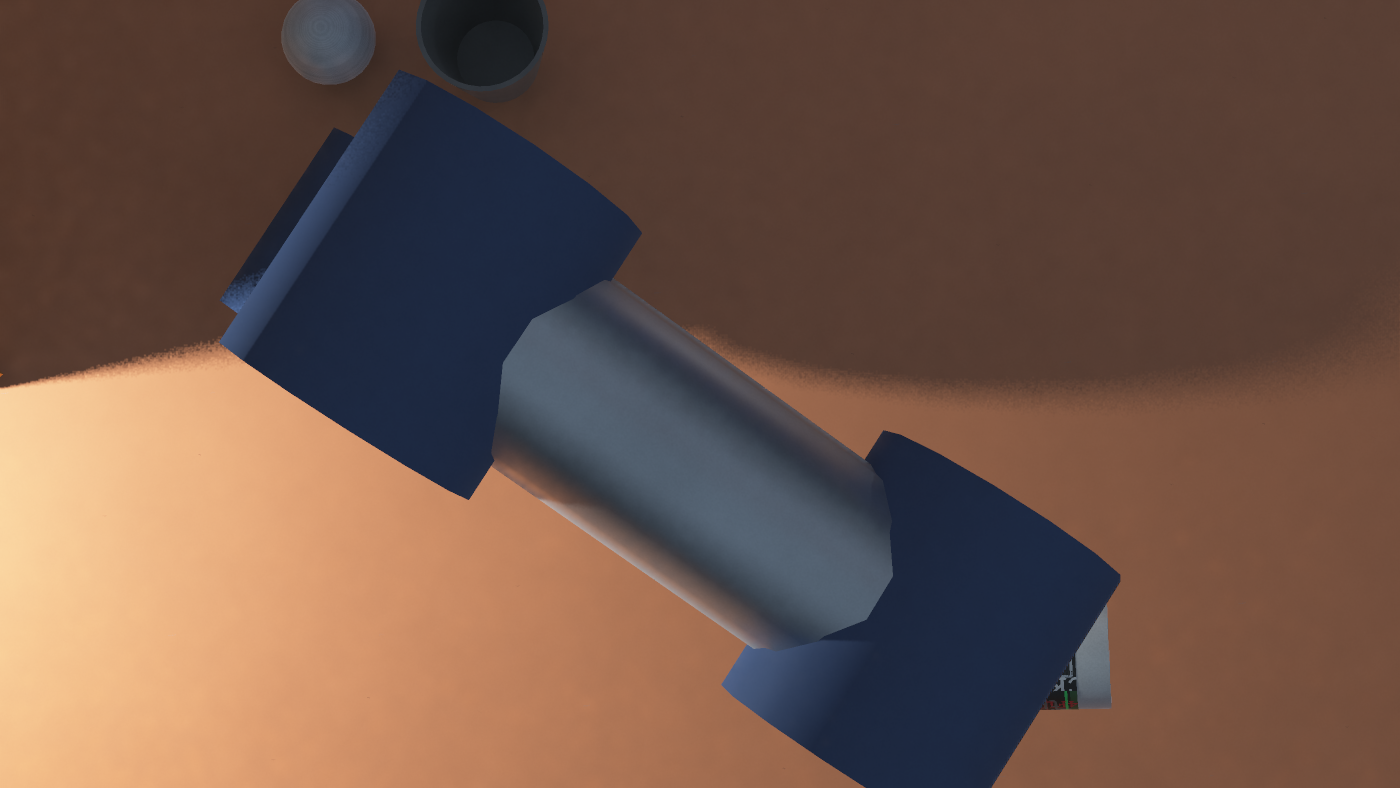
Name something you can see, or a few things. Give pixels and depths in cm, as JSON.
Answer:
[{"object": "cup", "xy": [484, 44], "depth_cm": 129.9}]

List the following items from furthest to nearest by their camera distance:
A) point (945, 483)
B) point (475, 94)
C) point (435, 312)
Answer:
1. point (475, 94)
2. point (945, 483)
3. point (435, 312)

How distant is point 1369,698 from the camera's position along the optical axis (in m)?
1.279

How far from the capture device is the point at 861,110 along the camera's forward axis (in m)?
1.301

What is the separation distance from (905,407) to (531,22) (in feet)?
1.075

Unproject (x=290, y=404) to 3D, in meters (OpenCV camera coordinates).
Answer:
(-0.252, 0.006, 1.288)

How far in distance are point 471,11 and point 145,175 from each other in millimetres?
228

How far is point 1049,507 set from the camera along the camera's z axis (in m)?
1.286

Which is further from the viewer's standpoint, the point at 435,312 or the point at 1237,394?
the point at 1237,394

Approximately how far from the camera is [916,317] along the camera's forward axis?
1.293 metres

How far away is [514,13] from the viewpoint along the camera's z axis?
1.280 m

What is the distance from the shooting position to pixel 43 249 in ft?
4.244

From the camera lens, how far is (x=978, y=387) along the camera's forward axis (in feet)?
4.233

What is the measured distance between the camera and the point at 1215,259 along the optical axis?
1.296m

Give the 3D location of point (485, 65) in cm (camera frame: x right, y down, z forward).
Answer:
(-13.3, -20.4, 129.8)

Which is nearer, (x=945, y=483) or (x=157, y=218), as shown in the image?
(x=945, y=483)

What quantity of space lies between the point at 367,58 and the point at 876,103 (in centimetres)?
31.4

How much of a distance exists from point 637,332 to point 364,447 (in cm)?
61.4
